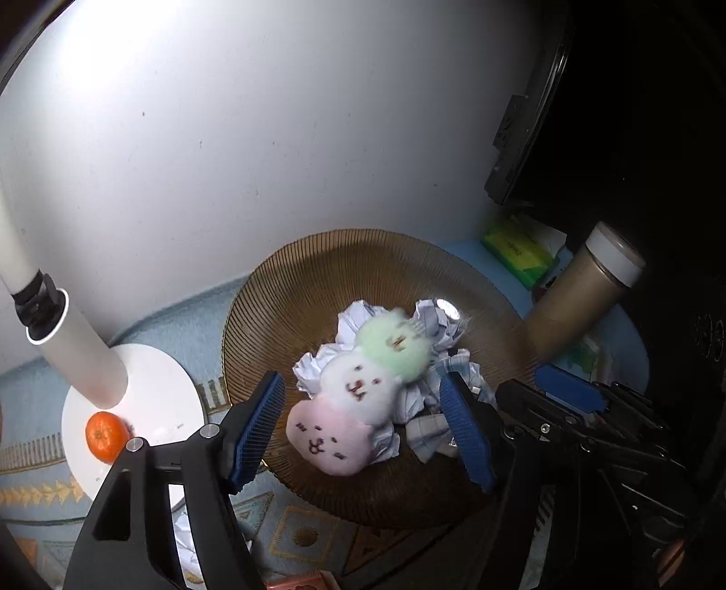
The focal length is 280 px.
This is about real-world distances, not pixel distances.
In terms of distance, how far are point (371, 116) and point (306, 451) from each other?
25.9 cm

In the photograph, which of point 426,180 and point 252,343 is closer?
point 252,343

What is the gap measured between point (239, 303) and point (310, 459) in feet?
0.393

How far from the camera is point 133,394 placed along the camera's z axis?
0.167 m

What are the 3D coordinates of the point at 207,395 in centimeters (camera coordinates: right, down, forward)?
(-13.1, 8.0, 20.4)

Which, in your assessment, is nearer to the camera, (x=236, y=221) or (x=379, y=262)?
(x=236, y=221)

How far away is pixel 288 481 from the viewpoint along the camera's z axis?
12.6 centimetres

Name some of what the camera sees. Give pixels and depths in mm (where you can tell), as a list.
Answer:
- tangerine [107, 436]
- green box [517, 254]: 426 mm
- brown ribbed bowl [282, 309]: 245 mm

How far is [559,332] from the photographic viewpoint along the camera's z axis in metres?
0.237

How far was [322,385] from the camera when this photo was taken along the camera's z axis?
166 mm

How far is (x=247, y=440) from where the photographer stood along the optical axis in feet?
0.238

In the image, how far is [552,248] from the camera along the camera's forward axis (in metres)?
0.419

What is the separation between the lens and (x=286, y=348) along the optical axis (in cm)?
23.7

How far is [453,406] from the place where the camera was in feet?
0.322

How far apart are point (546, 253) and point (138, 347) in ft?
1.963

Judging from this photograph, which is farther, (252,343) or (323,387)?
(252,343)

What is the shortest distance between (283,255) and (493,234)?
0.392 m

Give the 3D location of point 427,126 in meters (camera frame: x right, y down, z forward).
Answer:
(0.070, -0.183, 0.242)
